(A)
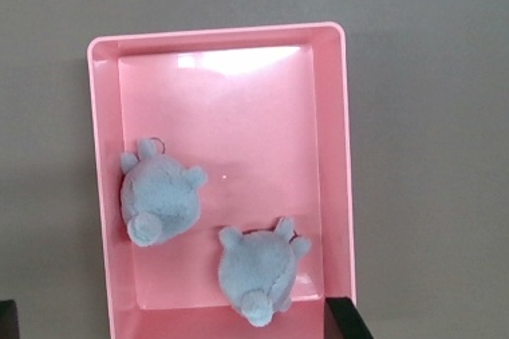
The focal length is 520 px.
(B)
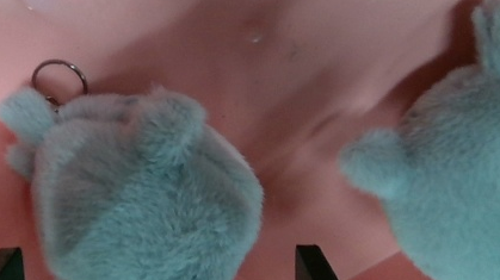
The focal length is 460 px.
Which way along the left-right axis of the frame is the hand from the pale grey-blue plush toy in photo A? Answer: right
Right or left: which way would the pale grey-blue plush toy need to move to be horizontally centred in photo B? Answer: right
